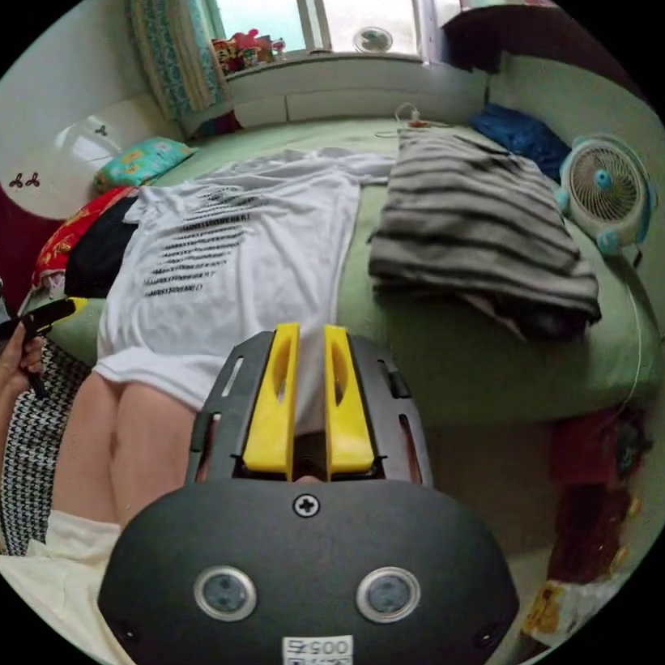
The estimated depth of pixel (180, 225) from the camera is 0.39 m.
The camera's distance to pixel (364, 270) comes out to 0.25 m.
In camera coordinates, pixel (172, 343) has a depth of 0.26 m.
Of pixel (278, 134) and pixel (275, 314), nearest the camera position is pixel (275, 314).
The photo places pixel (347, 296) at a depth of 0.24 m.
